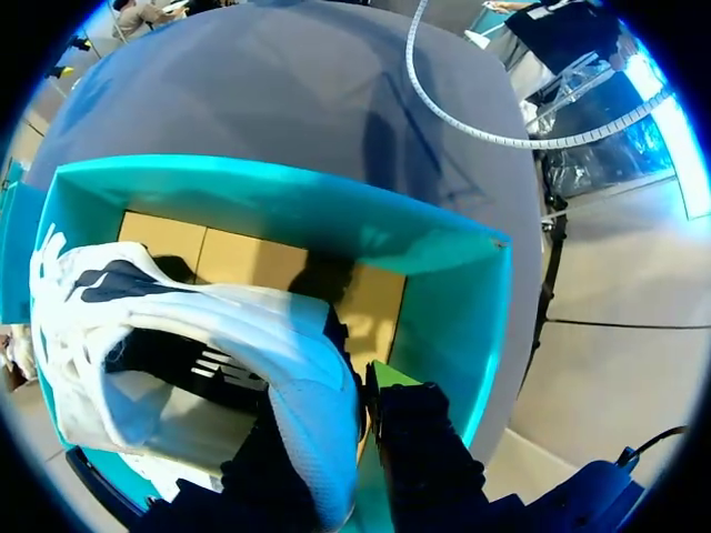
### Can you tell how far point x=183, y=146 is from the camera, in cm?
21.0 centimeters

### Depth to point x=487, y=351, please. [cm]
10.0 centimeters

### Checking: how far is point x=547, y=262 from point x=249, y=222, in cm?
183.4 centimeters

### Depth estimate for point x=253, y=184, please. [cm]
9.6 centimeters

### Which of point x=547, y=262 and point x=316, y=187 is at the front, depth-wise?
point x=316, y=187

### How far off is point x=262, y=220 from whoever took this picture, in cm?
15.3 centimeters

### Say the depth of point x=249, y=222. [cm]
16.3 centimeters

